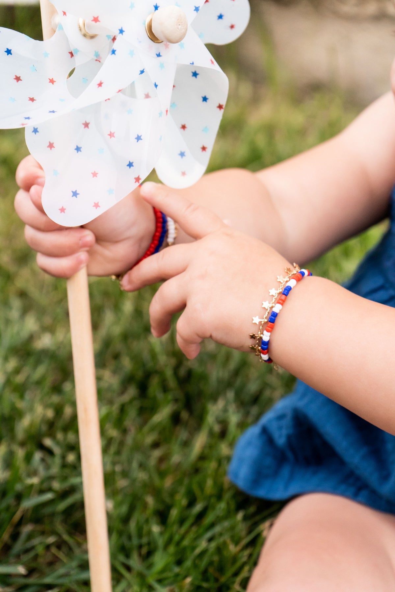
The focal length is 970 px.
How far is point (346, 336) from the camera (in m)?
0.438
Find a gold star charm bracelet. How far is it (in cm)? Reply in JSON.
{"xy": [270, 305], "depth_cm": 44.8}
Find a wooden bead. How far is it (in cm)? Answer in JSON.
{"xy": [168, 25], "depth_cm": 41.1}
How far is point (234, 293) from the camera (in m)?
0.449
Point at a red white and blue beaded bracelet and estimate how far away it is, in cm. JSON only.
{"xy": [276, 313], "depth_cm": 44.5}
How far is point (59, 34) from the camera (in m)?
0.424
